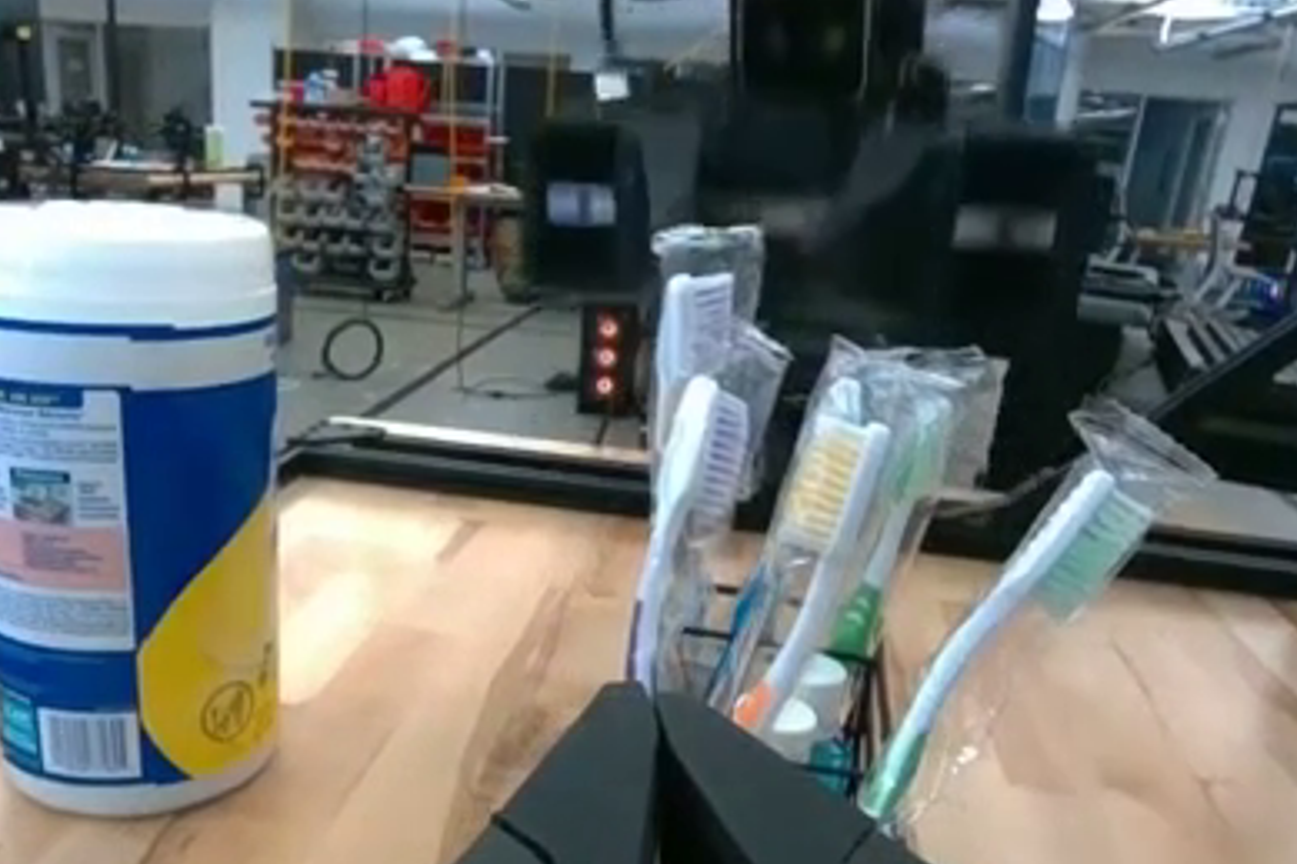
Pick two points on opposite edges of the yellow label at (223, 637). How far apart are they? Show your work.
Real size ≈ 4.9 cm
Endpoints: (147, 639), (274, 636)
Size in pixels = √((274 − 147)² + (639 − 636)²) = 127 px
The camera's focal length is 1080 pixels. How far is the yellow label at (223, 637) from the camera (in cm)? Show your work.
Depth = focal length × real size / size in pixels = 1080 × 4.9 / 127 = 41.7 cm
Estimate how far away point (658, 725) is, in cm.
9.5
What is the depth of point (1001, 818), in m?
0.439
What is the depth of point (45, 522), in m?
0.357
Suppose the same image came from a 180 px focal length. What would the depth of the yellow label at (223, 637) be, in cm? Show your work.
Depth = focal length × real size / size in pixels = 180 × 4.9 / 127 = 6.9 cm
